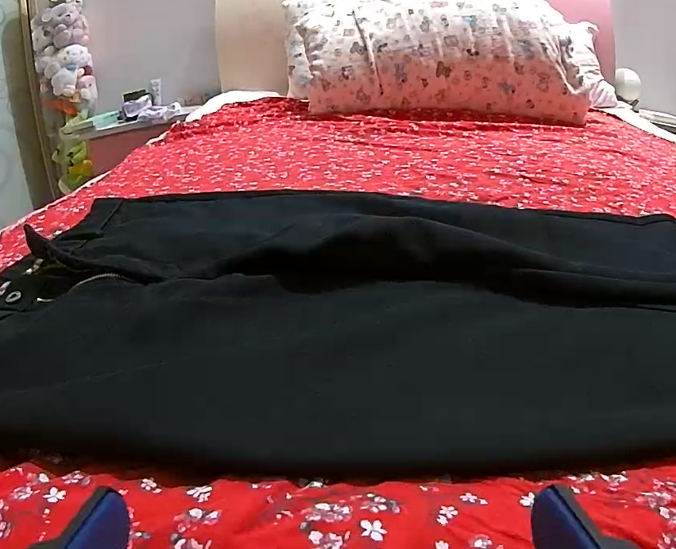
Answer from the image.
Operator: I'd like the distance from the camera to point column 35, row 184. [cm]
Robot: 176.1cm
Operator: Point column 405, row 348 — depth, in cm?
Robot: 24.6cm
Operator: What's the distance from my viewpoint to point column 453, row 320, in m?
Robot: 0.276m
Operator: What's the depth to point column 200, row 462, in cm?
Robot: 17.1cm
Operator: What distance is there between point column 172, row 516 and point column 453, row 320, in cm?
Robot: 18.9cm
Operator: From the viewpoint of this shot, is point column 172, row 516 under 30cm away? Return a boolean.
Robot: true
